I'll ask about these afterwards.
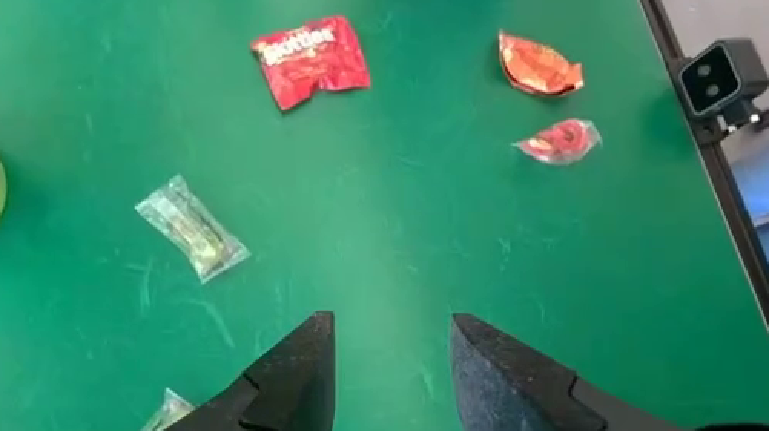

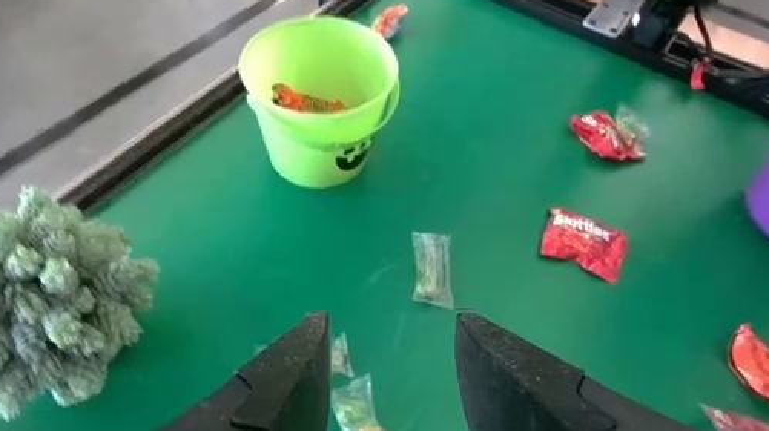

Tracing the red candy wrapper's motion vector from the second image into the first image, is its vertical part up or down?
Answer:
up
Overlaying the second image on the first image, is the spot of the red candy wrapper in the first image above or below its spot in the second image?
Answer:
above
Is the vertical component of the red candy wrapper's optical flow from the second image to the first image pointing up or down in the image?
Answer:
up
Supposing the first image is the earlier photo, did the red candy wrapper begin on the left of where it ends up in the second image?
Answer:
yes
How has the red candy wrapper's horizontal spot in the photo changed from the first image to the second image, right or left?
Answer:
right
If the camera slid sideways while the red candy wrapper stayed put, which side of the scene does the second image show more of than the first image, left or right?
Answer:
left
